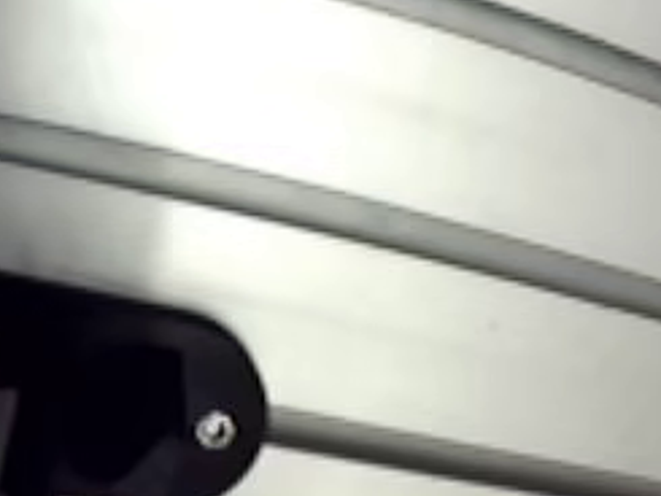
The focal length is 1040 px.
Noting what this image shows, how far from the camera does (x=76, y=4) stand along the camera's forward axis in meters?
0.20

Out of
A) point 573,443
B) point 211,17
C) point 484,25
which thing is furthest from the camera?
point 573,443

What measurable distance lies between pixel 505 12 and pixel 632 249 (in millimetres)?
64

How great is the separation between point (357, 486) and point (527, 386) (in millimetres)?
47

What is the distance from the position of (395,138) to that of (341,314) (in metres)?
0.04

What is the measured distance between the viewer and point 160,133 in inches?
8.36

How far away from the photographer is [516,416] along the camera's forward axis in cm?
24.6

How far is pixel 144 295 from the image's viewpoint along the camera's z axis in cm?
22.0

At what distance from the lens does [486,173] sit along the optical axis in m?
0.23

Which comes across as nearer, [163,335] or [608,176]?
[163,335]

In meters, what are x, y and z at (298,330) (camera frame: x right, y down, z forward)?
(-0.007, 0.018, 0.229)

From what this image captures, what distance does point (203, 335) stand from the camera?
0.710 ft

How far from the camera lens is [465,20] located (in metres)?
0.23

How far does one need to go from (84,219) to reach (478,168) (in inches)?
3.44

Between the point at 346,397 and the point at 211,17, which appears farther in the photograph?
the point at 346,397

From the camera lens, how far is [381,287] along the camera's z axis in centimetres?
23.2

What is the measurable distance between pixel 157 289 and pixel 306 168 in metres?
0.04

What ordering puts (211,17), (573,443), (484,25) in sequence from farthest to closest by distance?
1. (573,443)
2. (484,25)
3. (211,17)

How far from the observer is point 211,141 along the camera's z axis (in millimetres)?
215

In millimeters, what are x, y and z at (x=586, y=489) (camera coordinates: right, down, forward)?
(69, 61, 261)

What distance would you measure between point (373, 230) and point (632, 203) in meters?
0.06

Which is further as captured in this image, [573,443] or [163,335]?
[573,443]

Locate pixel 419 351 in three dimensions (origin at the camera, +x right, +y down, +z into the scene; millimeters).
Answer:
(21, 23, 237)
